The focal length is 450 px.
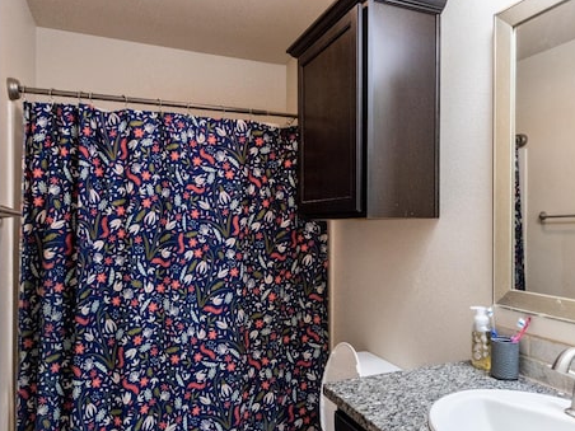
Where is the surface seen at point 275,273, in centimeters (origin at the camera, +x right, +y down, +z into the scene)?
(-6, 29, 222)

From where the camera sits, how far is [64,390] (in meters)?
1.93

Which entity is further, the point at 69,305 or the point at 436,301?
the point at 69,305

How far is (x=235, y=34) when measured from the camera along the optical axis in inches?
102

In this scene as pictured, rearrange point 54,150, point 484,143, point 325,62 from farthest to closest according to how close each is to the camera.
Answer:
1. point 54,150
2. point 325,62
3. point 484,143

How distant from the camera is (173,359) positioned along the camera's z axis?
204cm

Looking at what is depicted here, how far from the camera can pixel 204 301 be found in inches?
81.9

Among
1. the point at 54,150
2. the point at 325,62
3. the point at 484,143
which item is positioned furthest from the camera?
the point at 54,150

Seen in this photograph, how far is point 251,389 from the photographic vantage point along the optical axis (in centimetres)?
217

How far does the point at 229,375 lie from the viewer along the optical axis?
212 cm

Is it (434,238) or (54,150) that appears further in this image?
(54,150)

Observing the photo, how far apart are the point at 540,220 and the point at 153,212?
60.8 inches

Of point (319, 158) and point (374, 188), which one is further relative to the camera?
point (319, 158)

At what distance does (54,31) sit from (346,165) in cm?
200

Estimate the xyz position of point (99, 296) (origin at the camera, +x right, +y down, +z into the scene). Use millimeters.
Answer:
(-783, 346, 1940)

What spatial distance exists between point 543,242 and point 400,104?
2.04ft

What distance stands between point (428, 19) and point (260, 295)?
4.60 feet

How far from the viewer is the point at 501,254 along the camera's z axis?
125 centimetres

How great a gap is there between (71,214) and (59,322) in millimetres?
450

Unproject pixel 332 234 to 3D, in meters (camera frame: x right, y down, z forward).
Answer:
(0.24, 0.10, 2.33)

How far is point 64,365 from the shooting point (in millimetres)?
1934

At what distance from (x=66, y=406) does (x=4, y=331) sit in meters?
0.40

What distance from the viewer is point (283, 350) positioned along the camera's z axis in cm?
224
